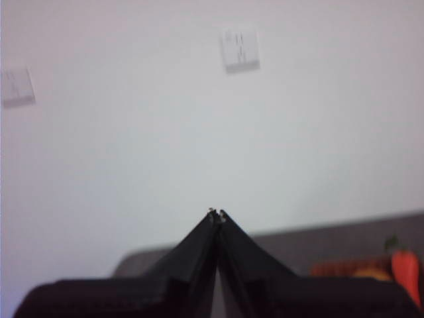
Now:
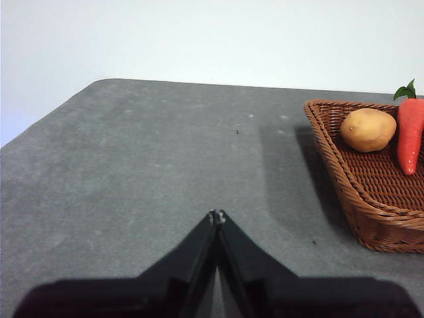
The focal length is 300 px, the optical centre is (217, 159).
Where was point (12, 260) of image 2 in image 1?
out of view
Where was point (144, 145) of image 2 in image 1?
out of view
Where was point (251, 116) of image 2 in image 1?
hidden
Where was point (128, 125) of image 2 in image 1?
out of view
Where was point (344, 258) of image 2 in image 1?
out of view
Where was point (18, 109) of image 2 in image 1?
hidden
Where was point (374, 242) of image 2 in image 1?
out of view
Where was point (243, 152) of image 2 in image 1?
out of view
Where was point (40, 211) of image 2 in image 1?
out of view
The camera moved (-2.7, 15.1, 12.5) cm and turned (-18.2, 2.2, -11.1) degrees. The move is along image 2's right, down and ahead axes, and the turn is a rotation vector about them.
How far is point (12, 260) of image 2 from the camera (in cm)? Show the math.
In image 1: out of view, so can't triangulate
Estimated depth ≈ 26.3 cm
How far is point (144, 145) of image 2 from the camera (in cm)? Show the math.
In image 1: out of view, so can't triangulate
Estimated depth ≈ 45.5 cm
